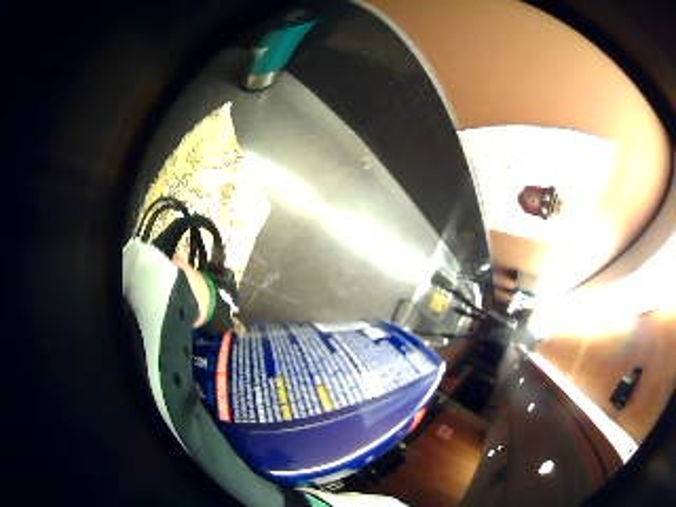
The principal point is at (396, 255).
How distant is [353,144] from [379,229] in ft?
0.692

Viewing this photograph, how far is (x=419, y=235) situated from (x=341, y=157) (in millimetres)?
335

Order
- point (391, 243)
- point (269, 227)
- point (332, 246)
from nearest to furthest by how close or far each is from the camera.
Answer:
1. point (269, 227)
2. point (332, 246)
3. point (391, 243)

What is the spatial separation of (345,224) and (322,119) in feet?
0.759

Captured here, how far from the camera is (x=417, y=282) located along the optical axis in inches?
24.58

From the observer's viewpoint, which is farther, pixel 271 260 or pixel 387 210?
pixel 387 210

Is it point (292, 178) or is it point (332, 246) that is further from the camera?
point (332, 246)

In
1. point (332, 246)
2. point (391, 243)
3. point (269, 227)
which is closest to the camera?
point (269, 227)

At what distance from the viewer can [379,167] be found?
1.214ft

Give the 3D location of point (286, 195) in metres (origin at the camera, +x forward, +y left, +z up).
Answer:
(0.255, 0.196, 0.107)

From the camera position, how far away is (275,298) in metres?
0.287

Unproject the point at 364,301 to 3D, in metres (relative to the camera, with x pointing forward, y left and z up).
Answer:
(0.466, 0.089, -0.126)

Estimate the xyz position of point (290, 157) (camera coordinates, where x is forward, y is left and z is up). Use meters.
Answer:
(0.236, 0.188, 0.174)

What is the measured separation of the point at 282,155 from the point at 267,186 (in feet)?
0.205

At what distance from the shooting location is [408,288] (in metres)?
0.598

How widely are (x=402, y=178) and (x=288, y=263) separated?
1.047 ft

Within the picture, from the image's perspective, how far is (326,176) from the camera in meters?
0.297

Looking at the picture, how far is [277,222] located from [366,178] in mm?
210

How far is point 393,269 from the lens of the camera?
0.512m

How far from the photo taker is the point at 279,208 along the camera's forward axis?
0.835 feet

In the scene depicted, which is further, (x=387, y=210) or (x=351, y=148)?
(x=387, y=210)

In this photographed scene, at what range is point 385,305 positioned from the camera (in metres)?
0.537

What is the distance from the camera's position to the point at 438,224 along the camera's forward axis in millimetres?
558
